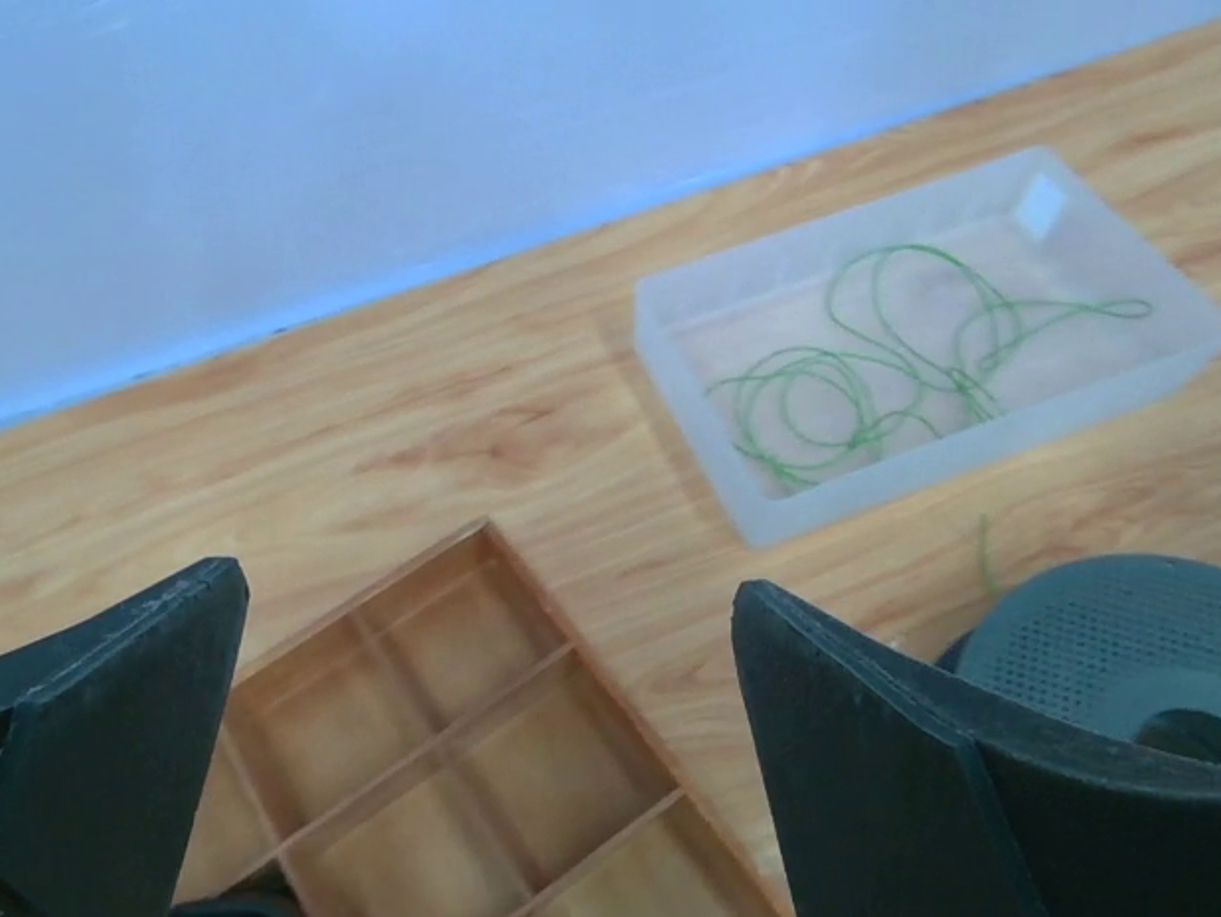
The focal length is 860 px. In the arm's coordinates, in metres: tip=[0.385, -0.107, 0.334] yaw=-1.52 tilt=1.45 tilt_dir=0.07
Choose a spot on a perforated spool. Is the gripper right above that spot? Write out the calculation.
Perforated spool: pixel (1131, 637)
Spot straight below the gripper: (572, 863)
Error right in the picture ≈ 0.254 m
Error up in the picture ≈ 0.086 m
Picture right, in the arm's axes = (cos(yaw), sin(yaw)) = (cos(-1.52), sin(-1.52)) = (0.051, -0.999)
Picture up, in the arm's axes = (-sin(yaw), cos(yaw)) = (0.999, 0.051)
Move = error right * picture right + error up * picture up = 0.254 * (0.051, -0.999) + 0.086 * (0.999, 0.051) = (0.099, -0.249) m
Target = tip + move = (0.385, -0.107) + (0.099, -0.249) = (0.484, -0.356) m
Length of the move = sqrt(0.099^2 + (-0.249)^2) = 0.268 m
Lined up (within 0.02 m)? 0.268 >= 0.02, so no
